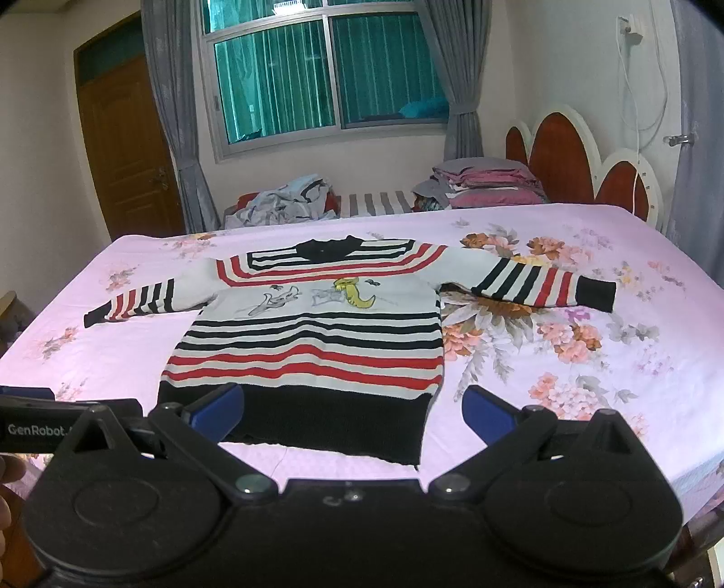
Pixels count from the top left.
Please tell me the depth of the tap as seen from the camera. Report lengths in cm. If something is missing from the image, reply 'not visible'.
not visible
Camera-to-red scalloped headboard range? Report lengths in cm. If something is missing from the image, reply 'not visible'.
126
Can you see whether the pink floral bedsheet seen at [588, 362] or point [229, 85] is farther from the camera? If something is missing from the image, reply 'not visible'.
point [229, 85]
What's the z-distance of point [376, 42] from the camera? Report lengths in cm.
170
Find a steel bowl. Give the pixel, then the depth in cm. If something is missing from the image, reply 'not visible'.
not visible
